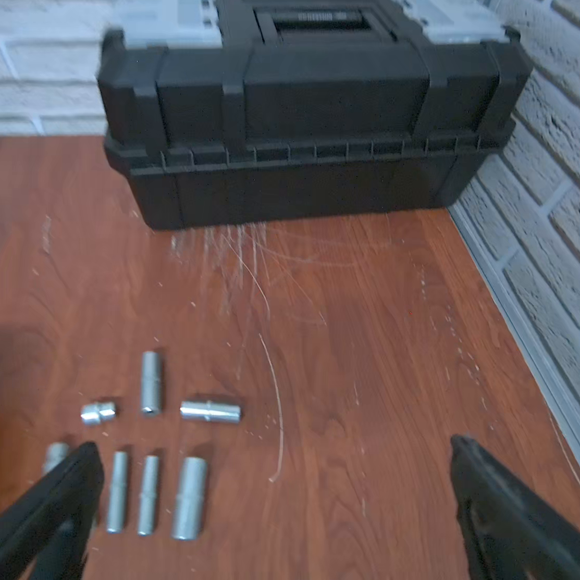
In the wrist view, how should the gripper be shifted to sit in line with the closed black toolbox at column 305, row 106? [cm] 1.8 centimetres right and 6.4 centimetres up
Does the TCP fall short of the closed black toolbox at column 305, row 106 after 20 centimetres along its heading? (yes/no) yes
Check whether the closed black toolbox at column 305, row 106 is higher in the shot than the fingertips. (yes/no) yes
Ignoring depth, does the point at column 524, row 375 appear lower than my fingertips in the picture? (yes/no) no
